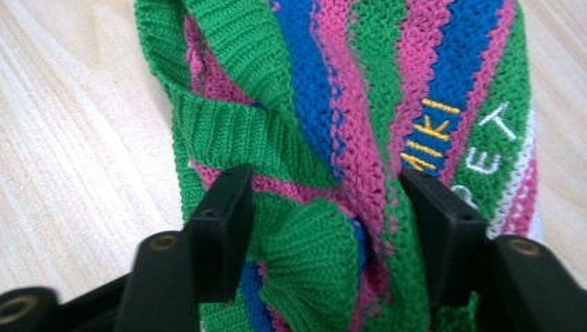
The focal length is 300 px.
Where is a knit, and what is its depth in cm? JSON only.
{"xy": [359, 90], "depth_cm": 8.0}
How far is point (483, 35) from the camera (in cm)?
8.4
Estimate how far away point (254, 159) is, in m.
0.09
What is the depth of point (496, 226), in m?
0.08
